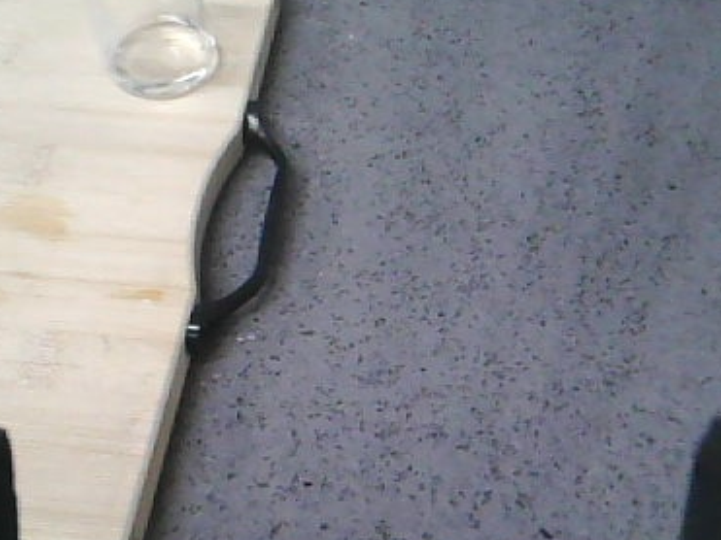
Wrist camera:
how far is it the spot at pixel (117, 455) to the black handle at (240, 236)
Approx. 10.2 cm.

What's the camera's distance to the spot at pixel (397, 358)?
Approx. 31.9 cm.

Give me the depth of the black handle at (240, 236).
Approx. 35.1 cm.

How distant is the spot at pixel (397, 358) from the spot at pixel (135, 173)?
Approx. 11.8 cm.

